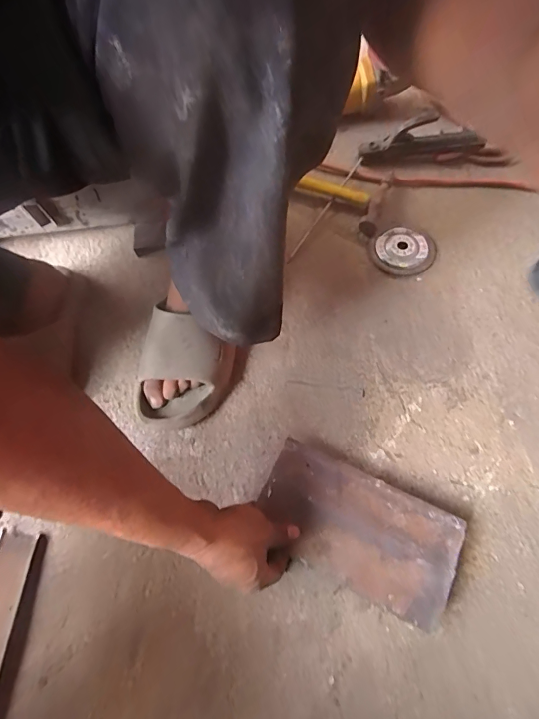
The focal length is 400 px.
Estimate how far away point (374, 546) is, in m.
0.427
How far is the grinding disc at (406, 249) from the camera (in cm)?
58.8
